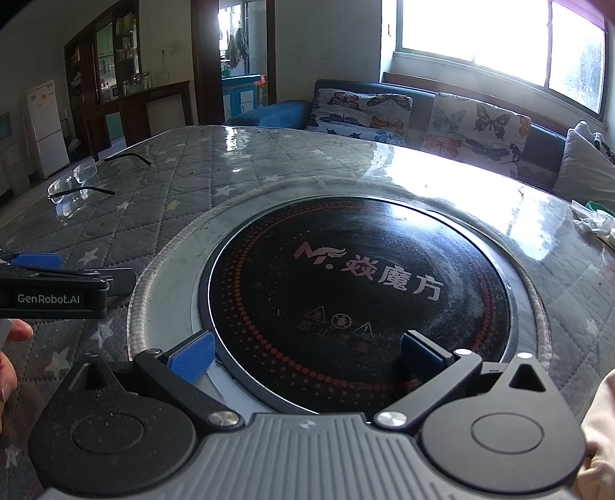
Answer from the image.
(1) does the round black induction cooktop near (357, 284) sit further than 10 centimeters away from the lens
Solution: yes
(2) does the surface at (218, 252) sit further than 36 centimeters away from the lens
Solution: no
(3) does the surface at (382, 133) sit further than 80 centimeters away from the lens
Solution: yes
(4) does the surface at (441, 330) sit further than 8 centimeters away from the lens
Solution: yes
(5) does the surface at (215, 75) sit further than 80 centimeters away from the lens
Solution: yes
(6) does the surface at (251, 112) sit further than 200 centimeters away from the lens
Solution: no
